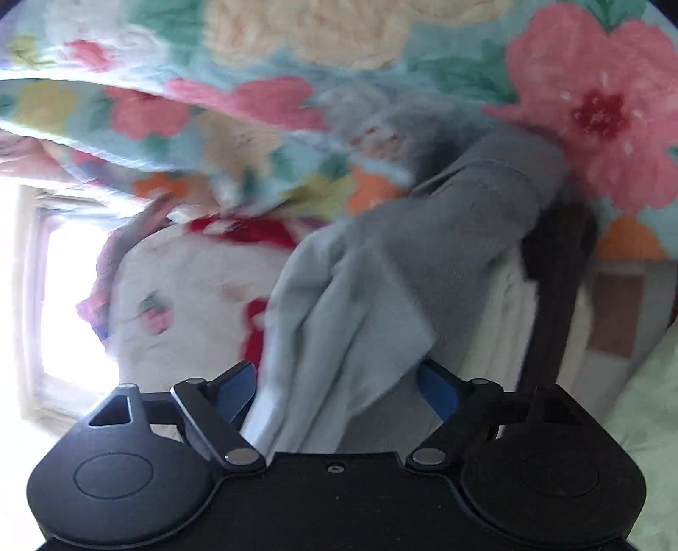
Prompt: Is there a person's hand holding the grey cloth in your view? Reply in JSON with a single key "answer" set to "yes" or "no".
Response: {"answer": "no"}

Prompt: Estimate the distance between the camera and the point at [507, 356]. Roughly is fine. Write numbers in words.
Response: fifteen centimetres

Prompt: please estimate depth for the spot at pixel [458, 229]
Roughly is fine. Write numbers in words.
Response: thirteen centimetres

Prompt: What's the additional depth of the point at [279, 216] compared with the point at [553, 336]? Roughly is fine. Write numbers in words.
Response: forty-one centimetres

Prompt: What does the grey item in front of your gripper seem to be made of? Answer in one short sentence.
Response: It seems to be made of soft fabric.

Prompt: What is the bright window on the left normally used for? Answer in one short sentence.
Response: It is normally used to let daylight into a room.

